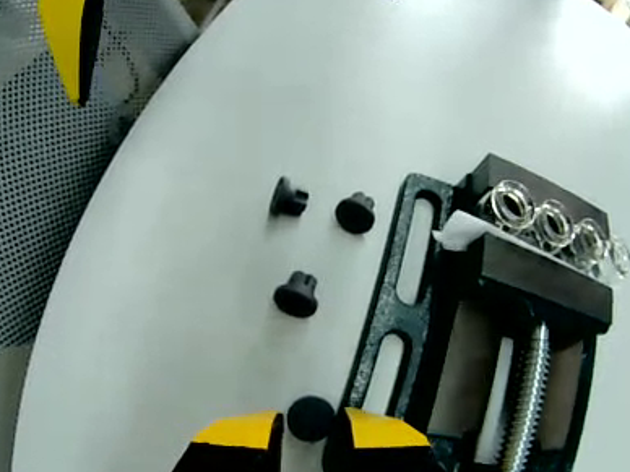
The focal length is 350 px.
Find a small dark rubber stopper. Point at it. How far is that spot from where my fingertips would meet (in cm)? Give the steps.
Where the fingertips would meet: pixel (312, 404), depth ~ 12.5 cm
Small dark rubber stopper: pixel (296, 297), depth ~ 13.8 cm
Ahead = object depth - fingertip depth = 13.8 - 12.5 = 1.3 cm
Right of the fingertips ~ -0.6 cm
Down from the fingertips ~ -4.1 cm
Total distance = sqrt(ahead**2 + right**2 + down**2) = sqrt(1.3**2 + (-0.6)**2 + (-4.1)**2) = 4.3 cm
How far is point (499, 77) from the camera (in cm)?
21.7
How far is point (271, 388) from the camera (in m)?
0.14
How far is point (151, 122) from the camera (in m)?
0.19
